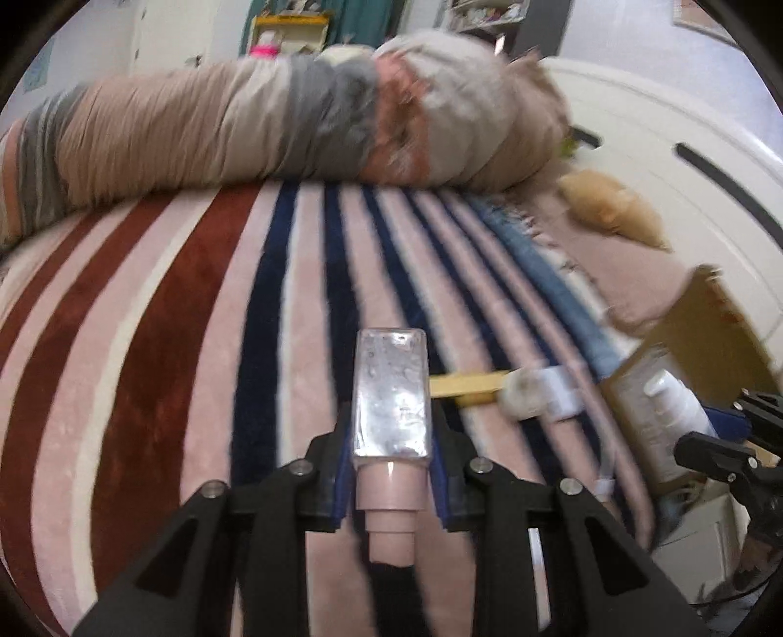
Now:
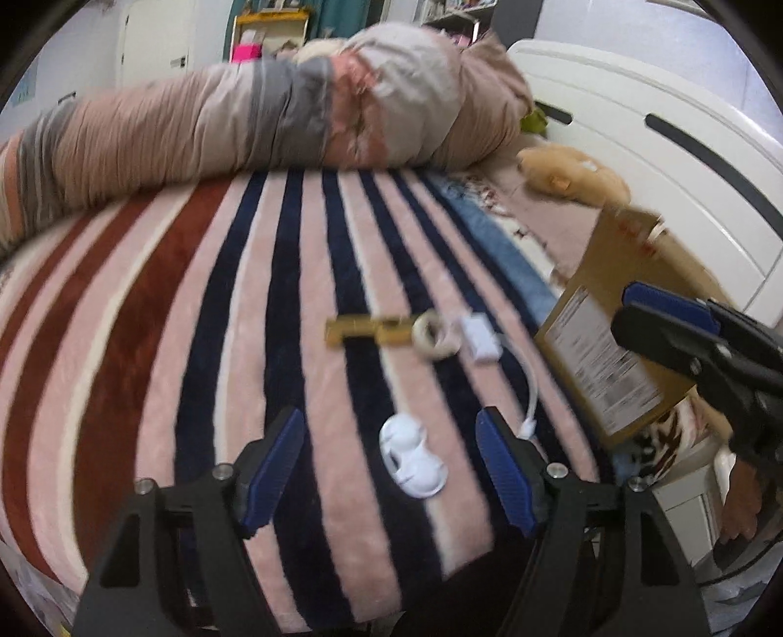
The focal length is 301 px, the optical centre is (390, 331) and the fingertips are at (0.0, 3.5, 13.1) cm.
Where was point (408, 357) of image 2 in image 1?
[496, 419]
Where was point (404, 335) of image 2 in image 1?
[489, 394]
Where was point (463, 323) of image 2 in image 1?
[539, 376]
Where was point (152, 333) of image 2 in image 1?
[178, 385]
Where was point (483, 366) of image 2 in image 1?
[562, 422]
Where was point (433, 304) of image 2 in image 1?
[505, 353]
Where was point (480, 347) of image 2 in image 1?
[563, 404]
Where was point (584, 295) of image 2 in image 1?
[662, 352]
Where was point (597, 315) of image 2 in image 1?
[672, 371]
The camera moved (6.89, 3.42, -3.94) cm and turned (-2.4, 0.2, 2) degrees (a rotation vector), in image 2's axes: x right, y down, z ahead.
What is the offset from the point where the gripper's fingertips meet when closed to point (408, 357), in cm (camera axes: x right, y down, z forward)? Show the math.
Match in image 1: (496, 419)
Lens distortion: too large to triangulate
Depth ≈ 26.2 cm
Right of the camera = (x - centre x) · depth / focal length = (408 - 390) · 26.2 / 301 = 1.6 cm
Down from the camera = (y - centre y) · depth / focal length = (357 - 331) · 26.2 / 301 = 2.3 cm
From the fingertips = (right, down, depth) - fingertips = (1.6, 2.3, 26.2) - (0.0, 3.5, 13.1) = (1.6, -1.2, 13.1) cm
Between the fingers? no
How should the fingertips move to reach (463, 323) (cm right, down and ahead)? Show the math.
Match in image 1: (539, 376)
Lens distortion: too large to triangulate
Depth ≈ 28.8 cm
Right of the camera = (x - centre x) · depth / focal length = (463 - 390) · 28.8 / 301 = 7.0 cm
Down from the camera = (y - centre y) · depth / focal length = (323 - 331) · 28.8 / 301 = -0.8 cm
From the fingertips = (right, down, depth) - fingertips = (7.0, -0.8, 28.8) - (0.0, 3.5, 13.1) = (7.0, -4.3, 15.7) cm
Between the fingers? no
